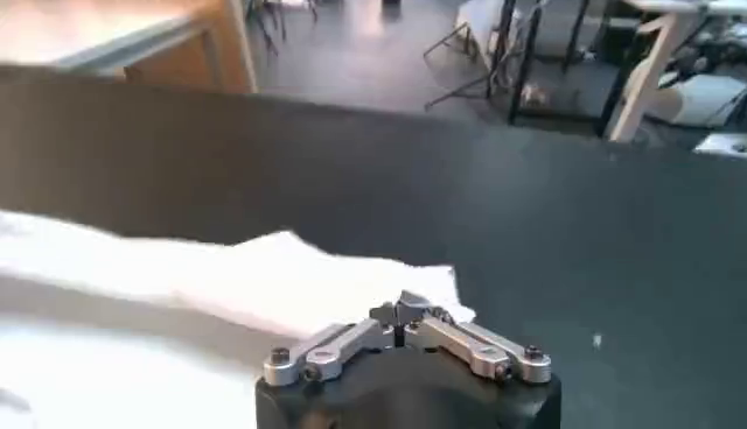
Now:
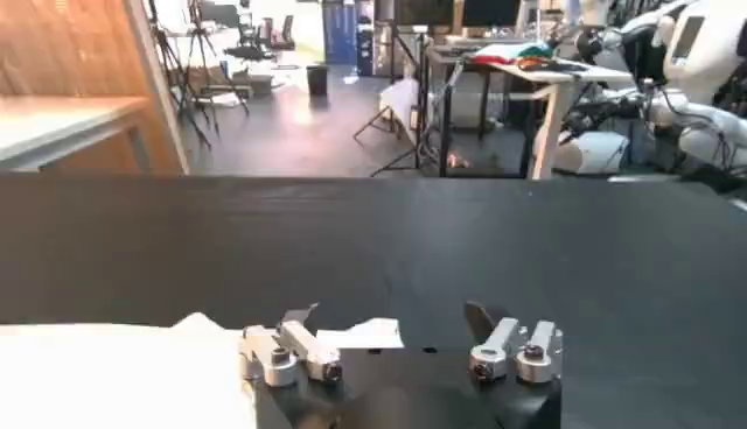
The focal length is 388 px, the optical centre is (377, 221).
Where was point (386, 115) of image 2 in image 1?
[462, 34]
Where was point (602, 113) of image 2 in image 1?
[726, 57]
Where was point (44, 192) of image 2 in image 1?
[124, 101]
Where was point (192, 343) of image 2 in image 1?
[248, 274]
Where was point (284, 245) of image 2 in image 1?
[340, 184]
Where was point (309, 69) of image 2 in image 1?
out of view
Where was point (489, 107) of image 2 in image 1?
[582, 33]
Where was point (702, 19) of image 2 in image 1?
out of view
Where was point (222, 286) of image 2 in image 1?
[278, 220]
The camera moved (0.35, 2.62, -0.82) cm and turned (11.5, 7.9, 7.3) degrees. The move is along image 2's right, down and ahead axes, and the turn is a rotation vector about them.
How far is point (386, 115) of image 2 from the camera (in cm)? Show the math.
Same point in image 1: (462, 34)
Lens distortion: small
Without the rotation = (462, 34) rotated by (-11.5, -7.9, -7.3) degrees = (386, 120)
Parallax in y = 120 - 115 = 5 px, too small to triangulate
Depth: about 364.8 cm
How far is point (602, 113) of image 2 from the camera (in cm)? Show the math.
Same point in image 1: (726, 57)
Lens distortion: small
Without the rotation = (726, 57) rotated by (-11.5, -7.9, -7.3) degrees = (607, 121)
Parallax in y = 121 - 113 = 8 px, too small to triangulate
Depth: about 133.9 cm
